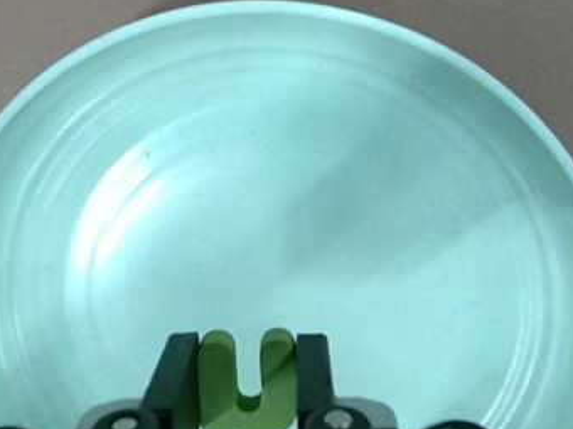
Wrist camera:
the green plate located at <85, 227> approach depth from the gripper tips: 3.3 centimeters
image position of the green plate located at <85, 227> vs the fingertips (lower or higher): higher
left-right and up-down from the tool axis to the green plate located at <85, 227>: left 5.0 centimeters and up 2.7 centimeters
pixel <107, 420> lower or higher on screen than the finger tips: lower
